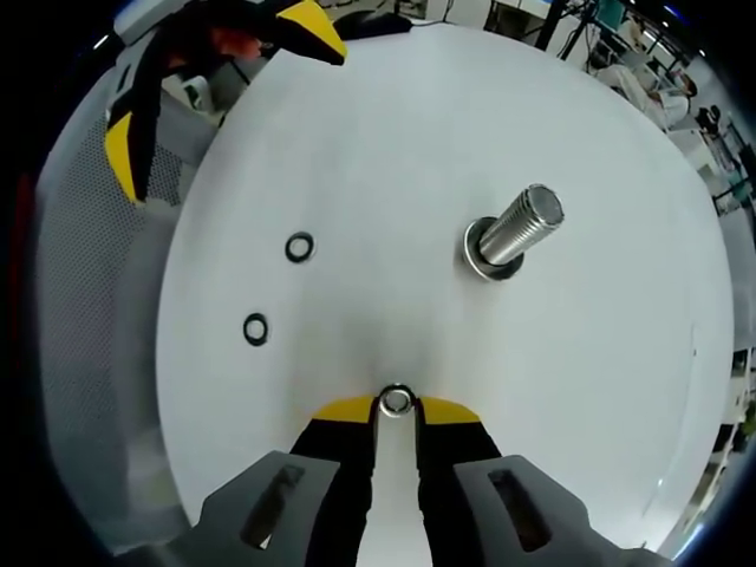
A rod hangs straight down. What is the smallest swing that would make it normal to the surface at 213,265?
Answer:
0°.
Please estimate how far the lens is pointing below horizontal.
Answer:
78°.
